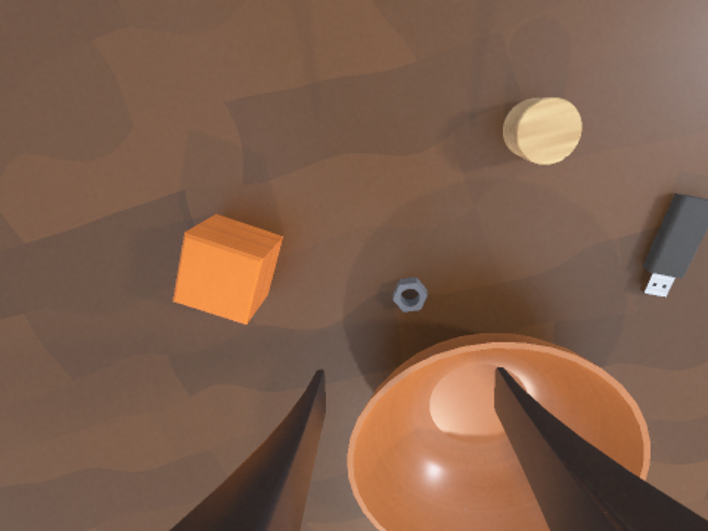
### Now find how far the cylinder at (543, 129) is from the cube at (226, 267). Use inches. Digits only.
5.9

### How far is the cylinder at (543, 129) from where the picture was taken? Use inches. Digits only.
6.6

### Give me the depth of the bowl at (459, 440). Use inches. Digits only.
10.2

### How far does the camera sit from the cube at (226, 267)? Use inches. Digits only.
7.7

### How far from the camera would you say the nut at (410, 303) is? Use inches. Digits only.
9.0

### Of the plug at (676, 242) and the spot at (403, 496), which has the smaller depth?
plug at (676, 242)

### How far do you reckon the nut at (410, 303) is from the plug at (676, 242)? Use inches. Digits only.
5.3

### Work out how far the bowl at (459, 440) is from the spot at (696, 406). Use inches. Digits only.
5.6

